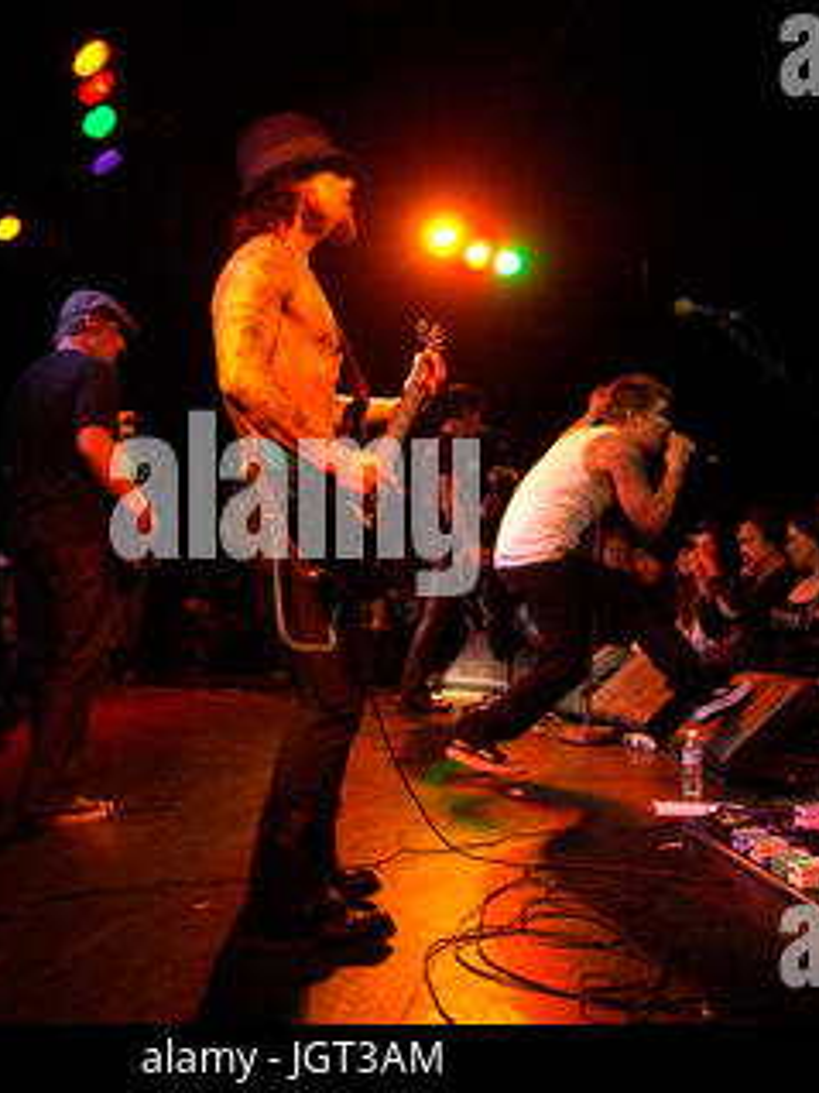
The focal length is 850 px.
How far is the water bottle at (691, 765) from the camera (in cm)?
384.7
